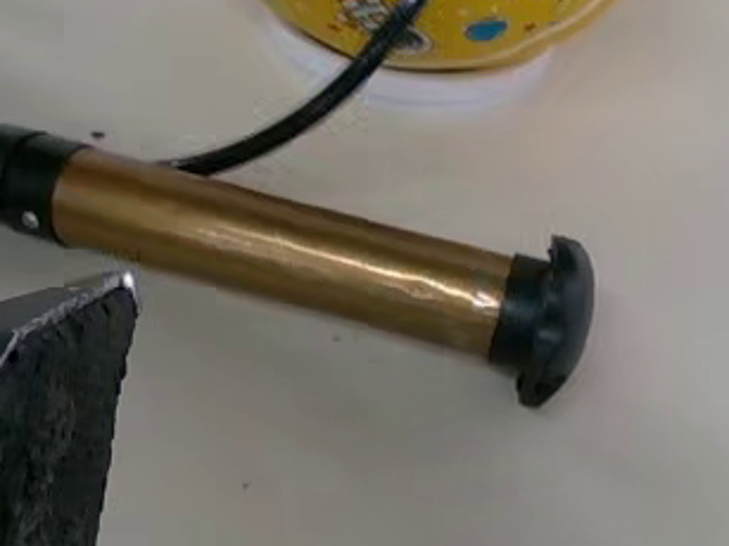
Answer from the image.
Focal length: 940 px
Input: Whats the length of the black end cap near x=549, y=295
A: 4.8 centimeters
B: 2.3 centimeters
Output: A
